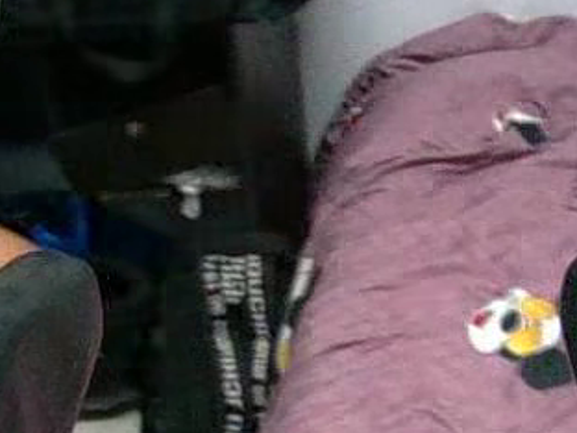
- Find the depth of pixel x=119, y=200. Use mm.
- It's about 1091 millimeters away.
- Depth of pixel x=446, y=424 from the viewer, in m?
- The camera is 0.593 meters from pixel x=446, y=424.
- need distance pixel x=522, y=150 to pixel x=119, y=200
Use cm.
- Around 56.2 centimeters.
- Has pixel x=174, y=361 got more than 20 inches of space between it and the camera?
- Yes
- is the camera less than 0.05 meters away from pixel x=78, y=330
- No
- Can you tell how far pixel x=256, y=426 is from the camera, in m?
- Pixel x=256, y=426 sits about 1.069 meters away.
